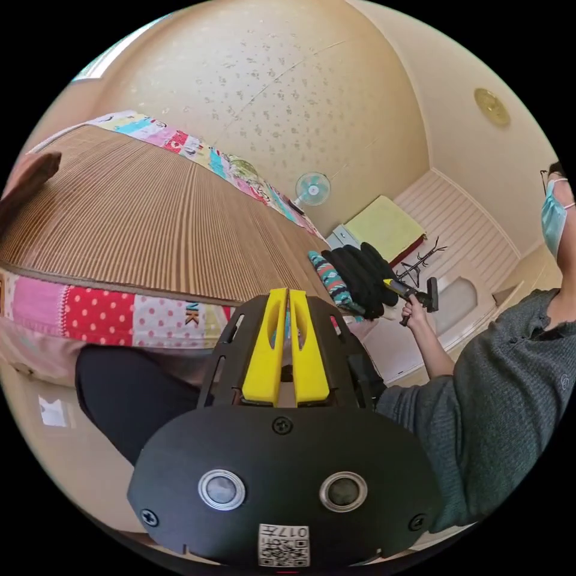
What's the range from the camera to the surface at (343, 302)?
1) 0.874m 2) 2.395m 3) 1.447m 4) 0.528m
1) 0.874m
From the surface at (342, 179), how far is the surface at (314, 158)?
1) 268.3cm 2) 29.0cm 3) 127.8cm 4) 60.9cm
4) 60.9cm
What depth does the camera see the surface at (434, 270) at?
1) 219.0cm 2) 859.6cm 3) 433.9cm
1) 219.0cm
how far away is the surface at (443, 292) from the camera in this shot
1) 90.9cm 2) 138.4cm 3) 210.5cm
3) 210.5cm
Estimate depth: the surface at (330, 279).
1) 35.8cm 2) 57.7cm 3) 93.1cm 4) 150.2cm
3) 93.1cm
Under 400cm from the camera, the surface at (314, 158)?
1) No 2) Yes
2) Yes
